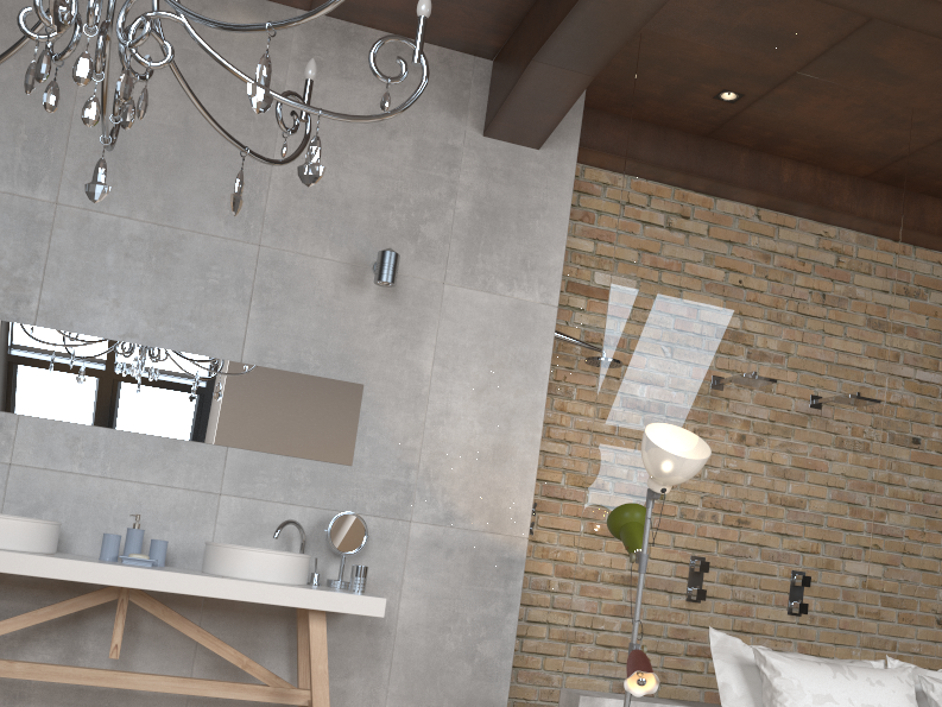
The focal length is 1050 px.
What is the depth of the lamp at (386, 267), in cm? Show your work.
Edges: (388, 249), (382, 286)
True span ≈ 17.0 cm
Span in the image = √((388 - 382)² + (286 - 249)²) = 37 px
Depth = focal length · true span / span in the image = 1050 · 17.0 / 37 = 482.4 cm
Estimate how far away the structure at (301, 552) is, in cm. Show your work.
Edges: (275, 529), (307, 581)
True span ≈ 26.5 cm
Span in the image = √((307 - 275)² + (581 - 529)²) = 61 px
Depth = focal length · true span / span in the image = 1050 · 26.5 / 61 = 456.1 cm
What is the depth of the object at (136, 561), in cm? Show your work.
Edges: (119, 559), (157, 563)
True span ≈ 15.3 cm
Span in the image = √((157 - 119)² + (563 - 559)²) = 38 px
Depth = focal length · true span / span in the image = 1050 · 15.3 / 38 = 422.8 cm
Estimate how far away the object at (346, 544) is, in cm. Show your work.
Edges: (339, 512), (343, 588)
True span ≈ 33.5 cm
Span in the image = √((343 - 339)² + (588 - 512)²) = 76 px
Depth = focal length · true span / span in the image = 1050 · 33.5 / 76 = 462.8 cm
